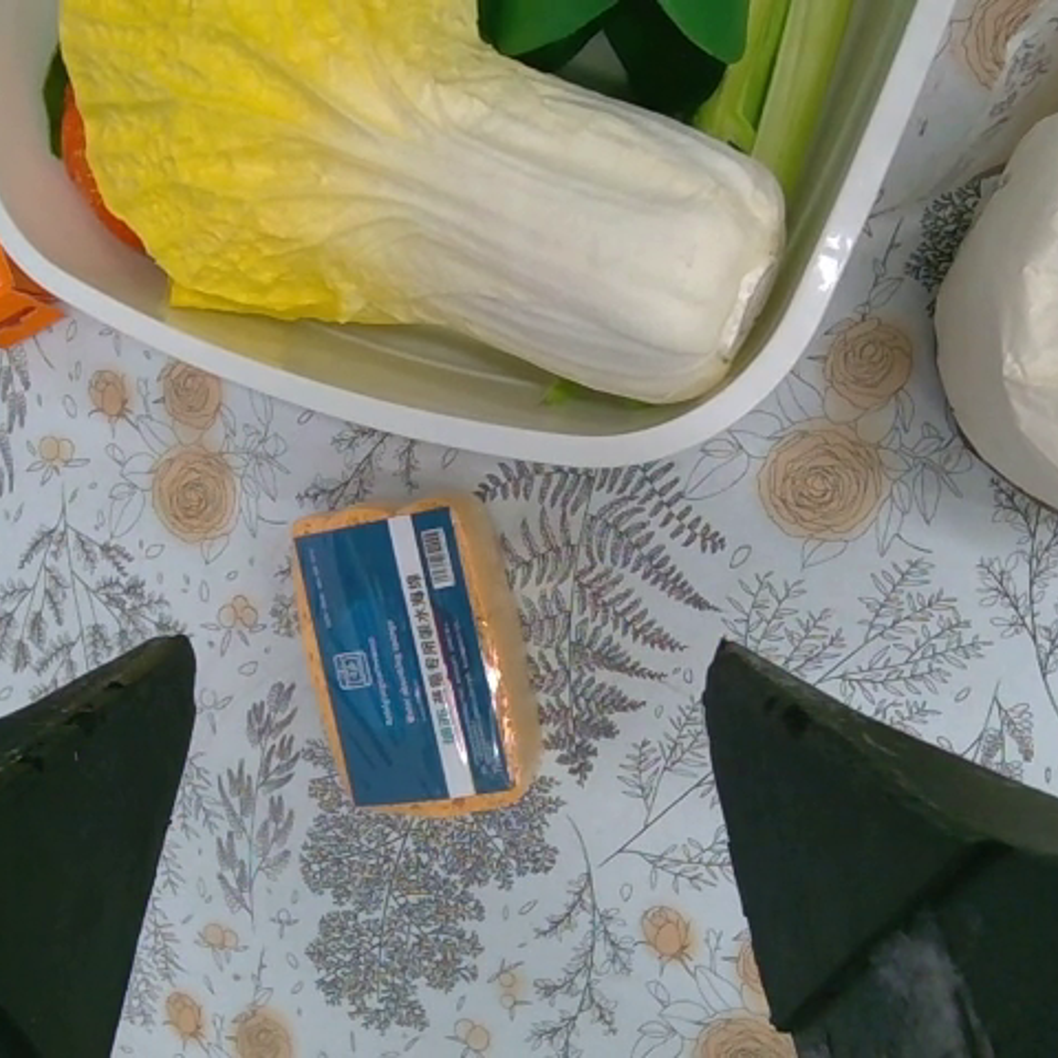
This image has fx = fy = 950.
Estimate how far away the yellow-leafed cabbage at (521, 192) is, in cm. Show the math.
Physical size ≈ 20.1 cm
Endpoints: (78, 102), (778, 245)
Size in the image = √((778 − 78)² + (245 − 102)²) = 714 px
Depth = focal length × physical size / size in the image = 950 × 20.1 / 714 = 26.7 cm
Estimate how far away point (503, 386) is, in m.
0.300
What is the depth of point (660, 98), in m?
0.292
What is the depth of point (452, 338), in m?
0.323
